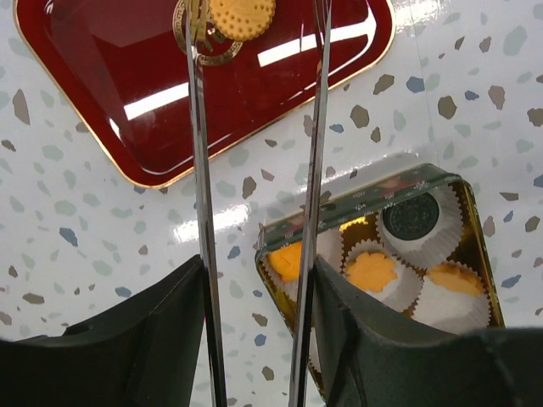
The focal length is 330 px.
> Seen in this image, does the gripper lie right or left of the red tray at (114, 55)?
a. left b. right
b.
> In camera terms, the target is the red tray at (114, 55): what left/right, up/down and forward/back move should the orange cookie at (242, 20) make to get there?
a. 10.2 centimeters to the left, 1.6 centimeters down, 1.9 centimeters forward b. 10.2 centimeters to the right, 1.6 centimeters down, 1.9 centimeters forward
a.
